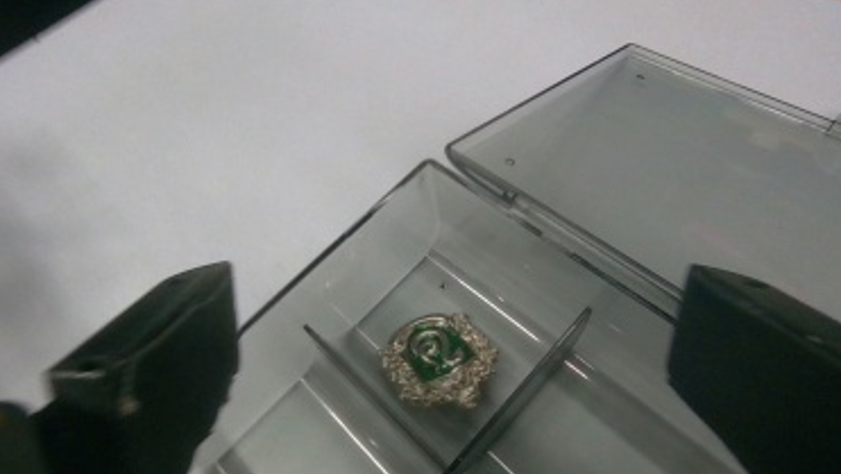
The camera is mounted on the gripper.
<question>With the lid as the reference, is the brooch to its left or right in the image?</question>
<answer>left</answer>
<question>Is the width of the brooch larger than 2 cm? Reply YES or NO.</question>
<answer>YES.</answer>
<question>With respect to the picture, does the lid head down or up to reach the brooch?</question>
<answer>down</answer>
